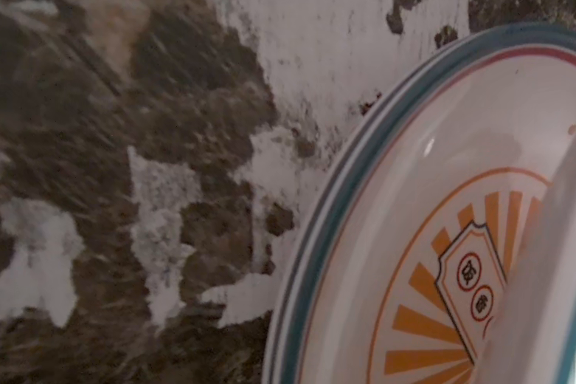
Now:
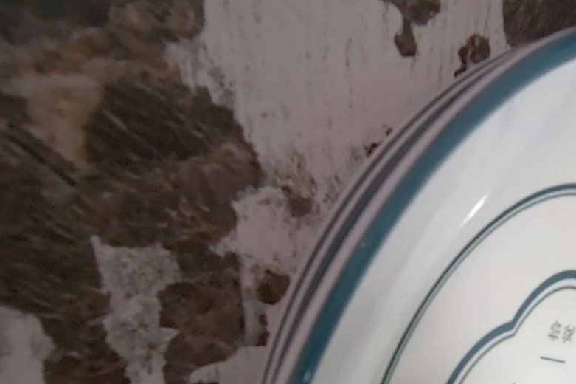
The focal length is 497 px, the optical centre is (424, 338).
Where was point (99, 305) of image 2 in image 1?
[128, 213]
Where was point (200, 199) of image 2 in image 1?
[224, 127]
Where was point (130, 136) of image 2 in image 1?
[169, 60]
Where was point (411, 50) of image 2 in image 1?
[398, 29]
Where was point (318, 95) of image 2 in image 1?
[325, 53]
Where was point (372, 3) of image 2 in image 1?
out of view
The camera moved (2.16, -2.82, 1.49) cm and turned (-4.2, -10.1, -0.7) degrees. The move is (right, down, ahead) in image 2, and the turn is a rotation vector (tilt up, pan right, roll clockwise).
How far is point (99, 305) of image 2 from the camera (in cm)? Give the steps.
In image 1: (128, 213)
Lens distortion: small, but non-square pixels can throw off triangulation
Depth by eye ≈ 10.1 cm
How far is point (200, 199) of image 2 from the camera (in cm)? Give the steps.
In image 1: (224, 127)
Lens distortion: small, but non-square pixels can throw off triangulation
Depth by eye ≈ 10.5 cm
